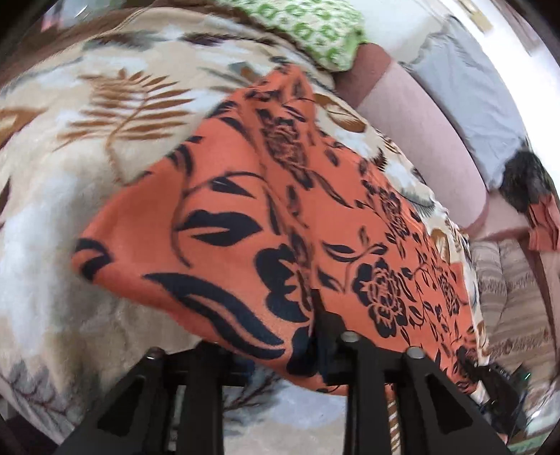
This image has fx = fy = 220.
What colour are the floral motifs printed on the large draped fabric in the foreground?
The floral motifs are a dark navy or black colour.
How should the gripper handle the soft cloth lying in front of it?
It should pinch a raised fold of the cloth gently and lift it slowly, taking care not to catch the patterned cover underneath.
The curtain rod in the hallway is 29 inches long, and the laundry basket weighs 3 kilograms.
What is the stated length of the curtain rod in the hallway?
The curtain rod in the hallway is stated to be 29 inches long.
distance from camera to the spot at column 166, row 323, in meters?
0.09
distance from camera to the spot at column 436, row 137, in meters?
0.50
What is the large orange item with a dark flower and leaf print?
A piece of printed fabric
